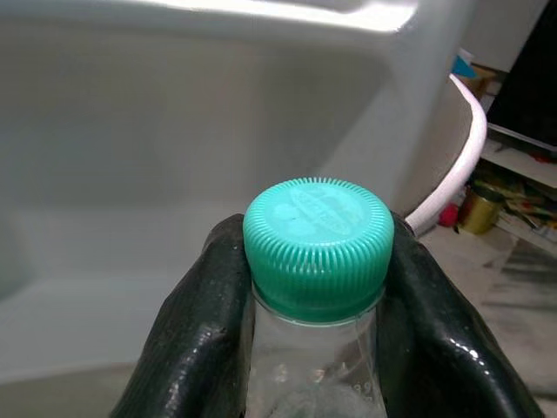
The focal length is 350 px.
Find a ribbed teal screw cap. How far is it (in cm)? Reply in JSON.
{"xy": [318, 234], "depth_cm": 6.6}
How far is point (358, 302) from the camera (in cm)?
6.7
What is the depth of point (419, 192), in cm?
37.1
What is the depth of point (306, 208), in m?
0.07
